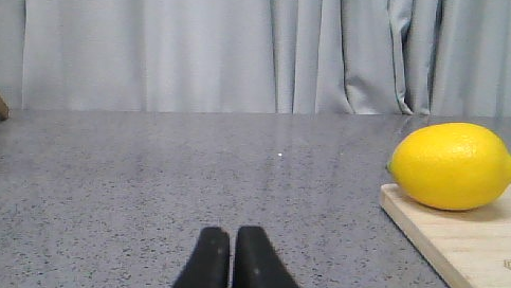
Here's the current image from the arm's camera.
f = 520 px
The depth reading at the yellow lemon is 37.8 centimeters.
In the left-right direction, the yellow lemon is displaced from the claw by 16.0 centimeters right.
